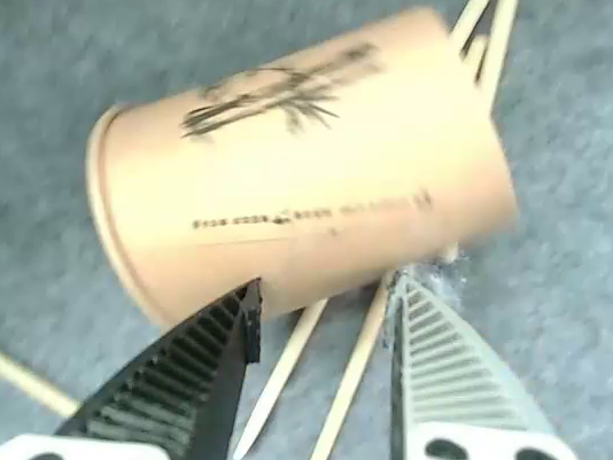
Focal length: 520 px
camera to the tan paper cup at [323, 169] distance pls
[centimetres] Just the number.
13.2
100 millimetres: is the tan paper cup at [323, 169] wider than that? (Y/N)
N.
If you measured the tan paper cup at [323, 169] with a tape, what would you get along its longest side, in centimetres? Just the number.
10.5
